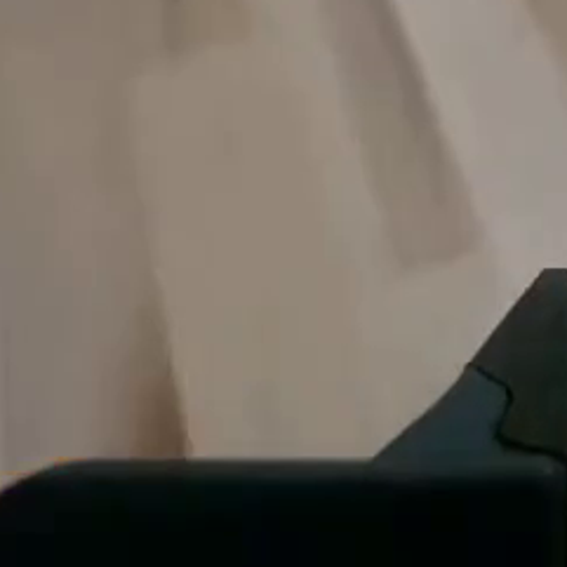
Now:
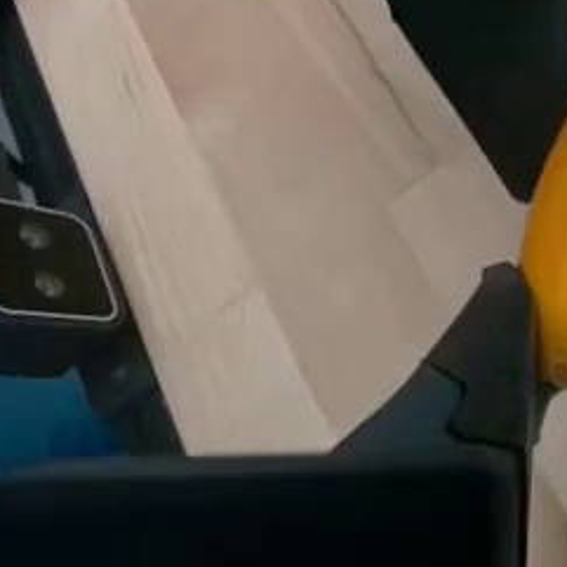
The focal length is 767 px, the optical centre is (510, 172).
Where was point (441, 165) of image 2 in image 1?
[181, 60]
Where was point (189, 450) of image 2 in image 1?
out of view
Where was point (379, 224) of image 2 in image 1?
[108, 92]
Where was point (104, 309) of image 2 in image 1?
out of view
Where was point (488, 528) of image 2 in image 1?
on the gripper
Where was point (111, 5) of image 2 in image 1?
out of view
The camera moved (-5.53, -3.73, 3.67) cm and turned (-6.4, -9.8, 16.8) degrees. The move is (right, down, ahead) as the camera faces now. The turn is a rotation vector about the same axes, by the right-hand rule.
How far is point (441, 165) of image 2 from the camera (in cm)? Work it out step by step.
Same point in image 1: (181, 60)
Lens distortion: small
With the camera's turn undone = (181, 60) rotated by (6.4, 9.8, -16.8) degrees = (292, 59)
Parallax in x = 292 - 441 = -149 px
Pixels from centre = 292 - 510 = -218 px
Depth = (focal length · move right - pixels from centre · move ahead) / parallax = (767 · (-5.53) - (-218) · 3.67) / (-149) = (-4241.51 - (-800.06)) / (-149) = -3441.45 / (-149) = 23.1 cm
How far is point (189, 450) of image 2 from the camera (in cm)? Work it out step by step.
Same point in image 1: out of view, so can't triangulate
Depth by eye ≈ 22.7 cm
